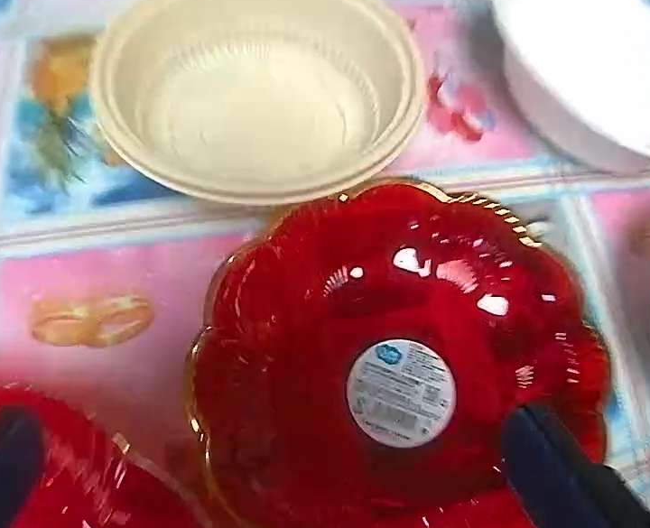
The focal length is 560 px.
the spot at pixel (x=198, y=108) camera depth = 277 mm
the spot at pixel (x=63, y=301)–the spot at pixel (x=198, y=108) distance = 122 mm
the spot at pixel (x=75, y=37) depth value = 289 mm
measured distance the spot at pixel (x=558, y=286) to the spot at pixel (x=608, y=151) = 98 mm
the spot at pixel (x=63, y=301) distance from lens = 223 mm
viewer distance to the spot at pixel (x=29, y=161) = 249 mm
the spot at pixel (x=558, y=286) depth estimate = 227 mm
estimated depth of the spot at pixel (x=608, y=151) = 271 mm
